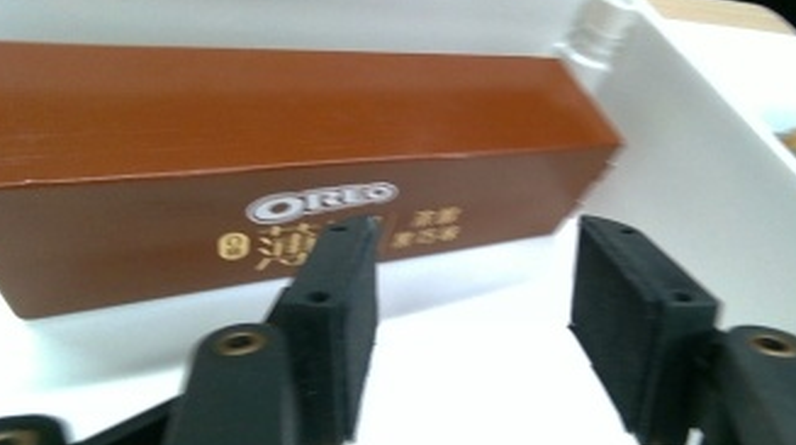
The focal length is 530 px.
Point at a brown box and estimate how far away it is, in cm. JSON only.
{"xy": [152, 169], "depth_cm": 11.8}
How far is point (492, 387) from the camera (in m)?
0.173
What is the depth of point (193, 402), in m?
0.061
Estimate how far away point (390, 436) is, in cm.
15.4
